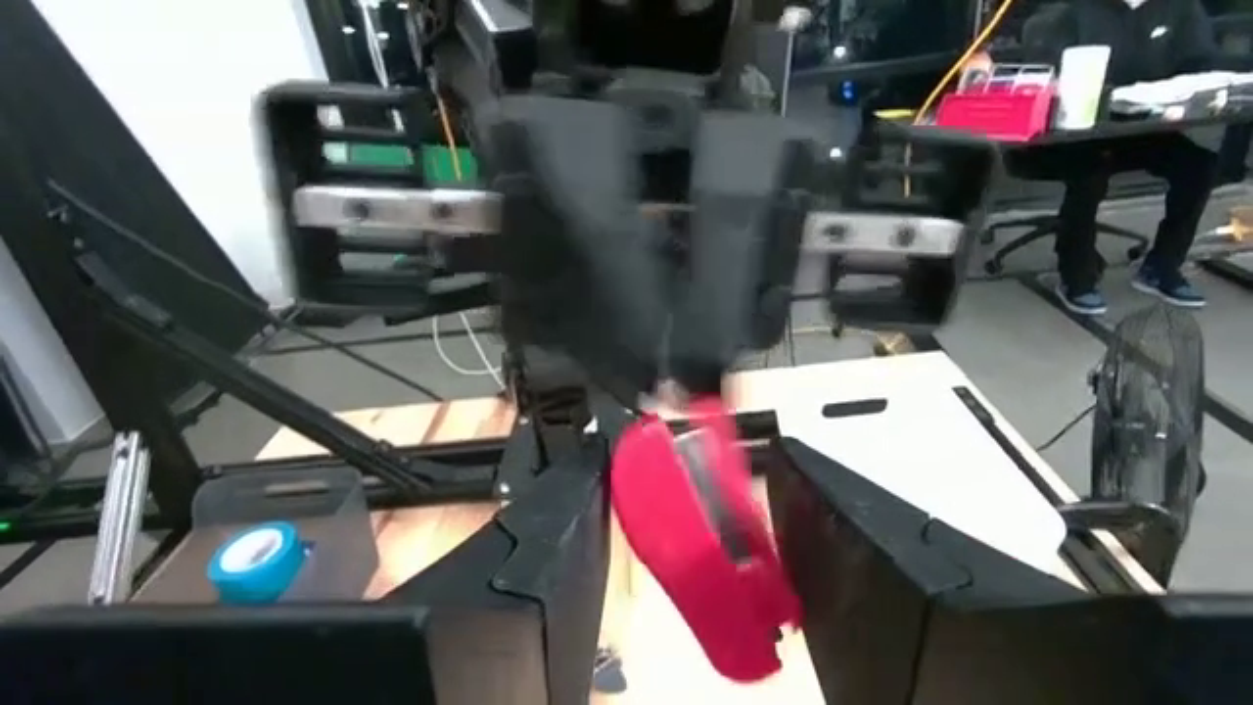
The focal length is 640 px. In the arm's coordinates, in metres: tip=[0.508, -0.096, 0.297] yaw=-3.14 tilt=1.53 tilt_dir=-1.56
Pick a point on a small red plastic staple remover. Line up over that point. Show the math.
Small red plastic staple remover: pixel (680, 478)
Where the gripper would land: (699, 458)
Offset right in the picture ≈ -0.004 m
Offset up in the picture ≈ -0.015 m
Picture right, in the arm's axes = (cos(yaw), sin(yaw)) = (cos(-3.14), sin(-3.14)) = (-1.000, -0.002)
Picture up, in the arm's axes = (-sin(yaw), cos(yaw)) = (0.002, -1.000)
Move = offset right · picture right + offset up · picture up = -0.004 · (-1.000, -0.002) + (-0.015) · (0.002, -1.000) = (0.004, 0.015) m
Goal = tip + move = (0.508, -0.096) + (0.004, 0.015) = (0.512, -0.081) m
Distance to move = √(0.004² + 0.015²) = 0.016 m
Already lined up (within 0.02 m)? 0.016 < 0.02, so yes
